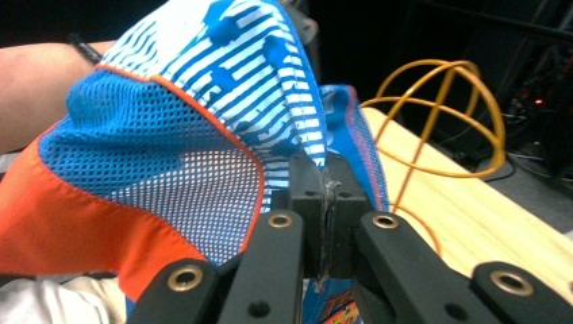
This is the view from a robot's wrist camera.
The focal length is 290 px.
the point at <515, 174> z distance from camera: 65 inches
the point at <234, 188> z distance from camera: 5 inches
the point at <234, 62> z distance from camera: 4 inches
the point at <19, 207> z distance from camera: 5 inches
